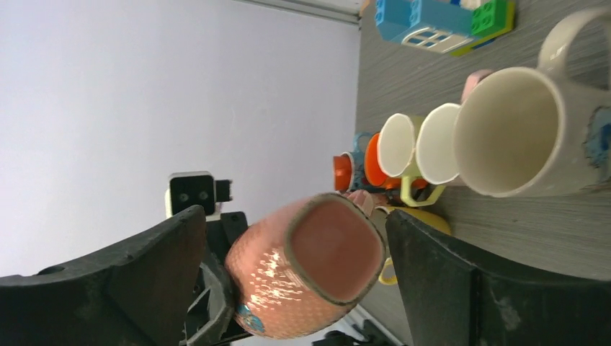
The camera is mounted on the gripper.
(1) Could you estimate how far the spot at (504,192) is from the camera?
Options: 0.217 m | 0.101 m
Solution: 0.217 m
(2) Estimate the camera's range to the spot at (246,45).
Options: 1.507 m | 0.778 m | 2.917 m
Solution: 0.778 m
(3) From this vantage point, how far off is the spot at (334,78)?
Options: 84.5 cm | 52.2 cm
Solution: 84.5 cm
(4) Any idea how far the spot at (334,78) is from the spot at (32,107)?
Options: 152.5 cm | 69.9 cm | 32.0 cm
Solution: 69.9 cm
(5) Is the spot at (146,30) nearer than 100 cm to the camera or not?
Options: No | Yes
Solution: Yes
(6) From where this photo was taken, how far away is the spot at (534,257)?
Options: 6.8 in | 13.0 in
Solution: 13.0 in
